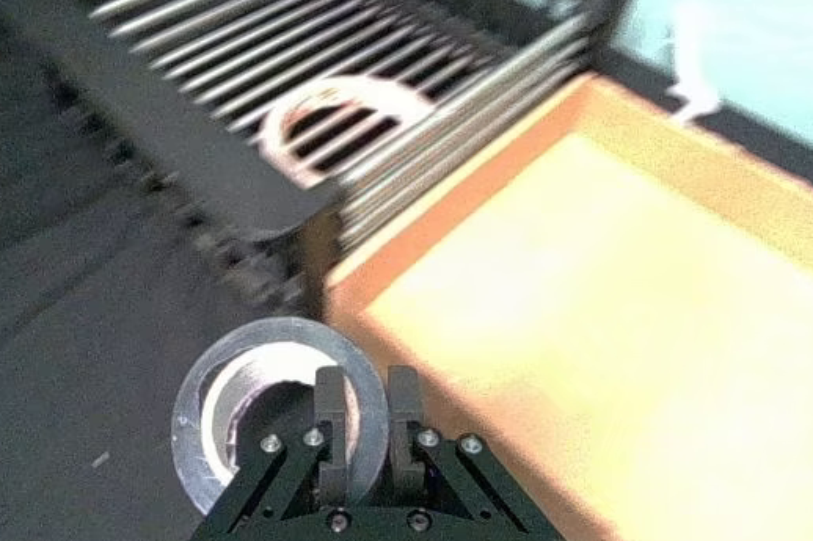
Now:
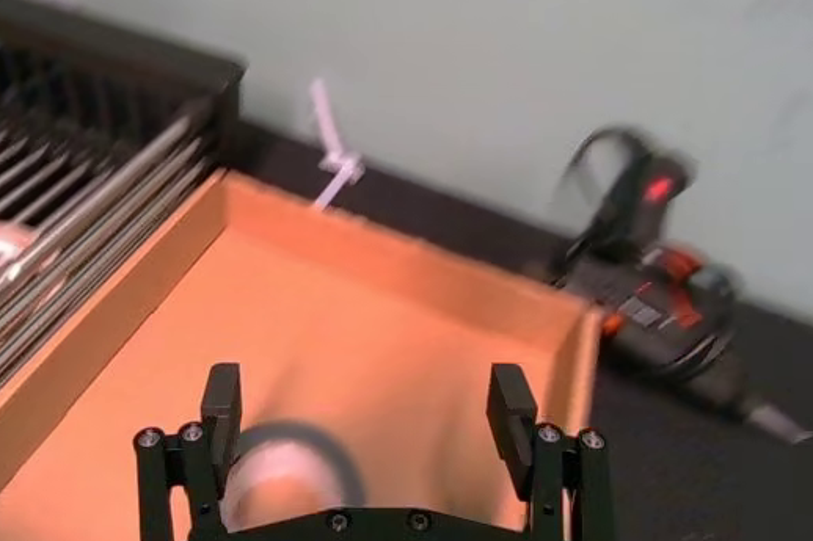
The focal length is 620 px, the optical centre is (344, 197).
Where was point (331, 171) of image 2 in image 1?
[679, 101]
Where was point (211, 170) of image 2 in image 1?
[578, 72]
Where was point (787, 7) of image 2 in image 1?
out of view
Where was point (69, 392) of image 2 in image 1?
[437, 234]
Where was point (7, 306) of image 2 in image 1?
[426, 143]
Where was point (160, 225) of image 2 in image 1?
[529, 111]
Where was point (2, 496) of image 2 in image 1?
[378, 299]
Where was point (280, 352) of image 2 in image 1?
[619, 253]
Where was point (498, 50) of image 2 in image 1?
out of view
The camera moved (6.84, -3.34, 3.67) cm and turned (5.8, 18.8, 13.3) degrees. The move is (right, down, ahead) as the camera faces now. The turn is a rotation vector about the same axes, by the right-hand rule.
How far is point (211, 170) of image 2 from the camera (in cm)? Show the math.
In image 1: (578, 72)
Lens distortion: small
Without the rotation = (578, 72) rotated by (-5.8, -18.8, -13.3) degrees = (339, 118)
Disparity in x = 339 - 211 = 128 px
Pixels from centre = 339 - 344 = -5 px
Depth = (focal length * move right - pixels from centre * move ahead) / disparity = (620 * 6.84 - (-5) * 3.67) / 128 = (4240.8 - (-18.35)) / 128 = 4259.15 / 128 = 33.3 cm
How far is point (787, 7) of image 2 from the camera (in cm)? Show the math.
In image 1: out of view, so can't triangulate
Estimated depth ~ 27.1 cm
